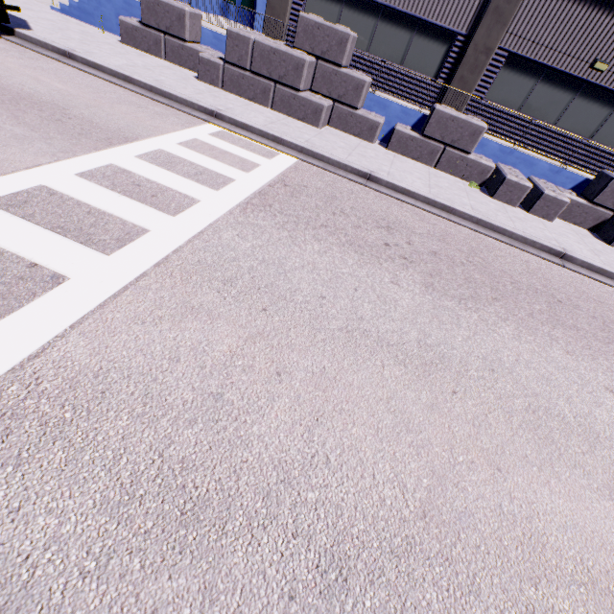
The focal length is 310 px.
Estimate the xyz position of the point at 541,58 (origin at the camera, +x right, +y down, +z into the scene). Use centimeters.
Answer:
(852, -904, 1115)

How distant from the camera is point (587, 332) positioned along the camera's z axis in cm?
623

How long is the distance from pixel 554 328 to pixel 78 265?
799 cm

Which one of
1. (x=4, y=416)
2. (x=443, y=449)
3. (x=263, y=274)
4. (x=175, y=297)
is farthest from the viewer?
(x=263, y=274)

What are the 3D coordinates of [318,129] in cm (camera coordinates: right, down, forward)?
(40, -640, 1109)

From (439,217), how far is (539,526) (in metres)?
7.59

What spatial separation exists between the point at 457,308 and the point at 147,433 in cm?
508

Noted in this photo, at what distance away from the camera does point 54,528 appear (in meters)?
2.06

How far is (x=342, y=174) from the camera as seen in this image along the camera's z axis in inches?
350

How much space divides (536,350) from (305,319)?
4111 millimetres

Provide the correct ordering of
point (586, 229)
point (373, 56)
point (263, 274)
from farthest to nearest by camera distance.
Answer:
point (373, 56), point (586, 229), point (263, 274)

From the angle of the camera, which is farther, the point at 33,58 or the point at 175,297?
the point at 33,58

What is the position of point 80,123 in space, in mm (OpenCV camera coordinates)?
(-4911, -3976, 6645)

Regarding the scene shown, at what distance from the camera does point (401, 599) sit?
7.57 ft

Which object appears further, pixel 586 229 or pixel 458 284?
pixel 586 229

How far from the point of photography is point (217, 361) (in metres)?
3.34

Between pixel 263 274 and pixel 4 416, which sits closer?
pixel 4 416

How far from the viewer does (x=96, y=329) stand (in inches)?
126

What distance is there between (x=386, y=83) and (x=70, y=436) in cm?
1561

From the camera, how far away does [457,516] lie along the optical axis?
286cm

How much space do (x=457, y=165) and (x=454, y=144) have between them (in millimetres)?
756

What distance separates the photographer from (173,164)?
646cm

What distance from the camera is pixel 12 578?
1.86 metres
